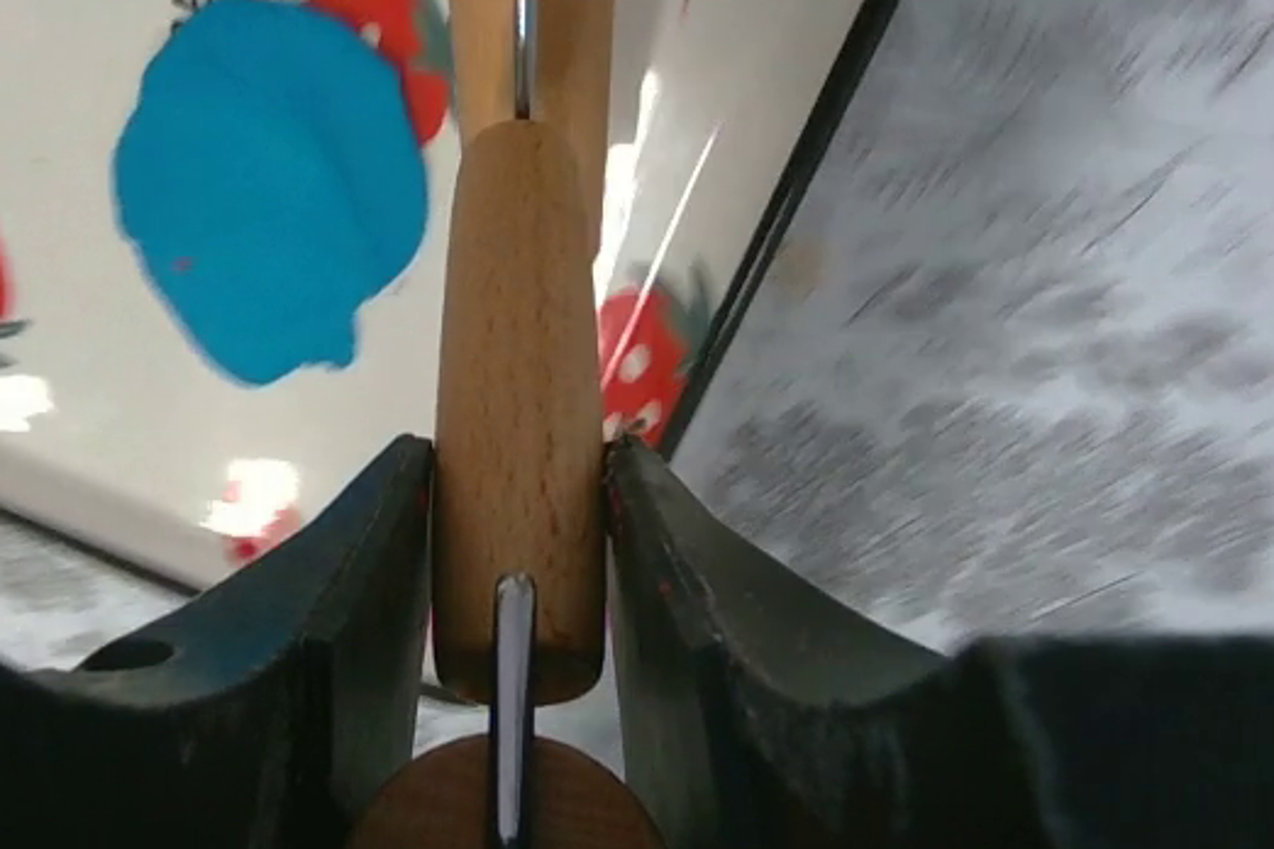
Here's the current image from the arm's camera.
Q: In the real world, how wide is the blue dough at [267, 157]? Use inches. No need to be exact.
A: About 3 in
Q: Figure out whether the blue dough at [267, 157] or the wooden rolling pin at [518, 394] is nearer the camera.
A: The wooden rolling pin
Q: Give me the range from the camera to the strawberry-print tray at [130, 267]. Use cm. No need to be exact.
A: About 32 cm
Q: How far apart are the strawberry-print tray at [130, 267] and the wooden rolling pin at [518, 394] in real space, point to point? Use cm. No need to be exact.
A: About 22 cm
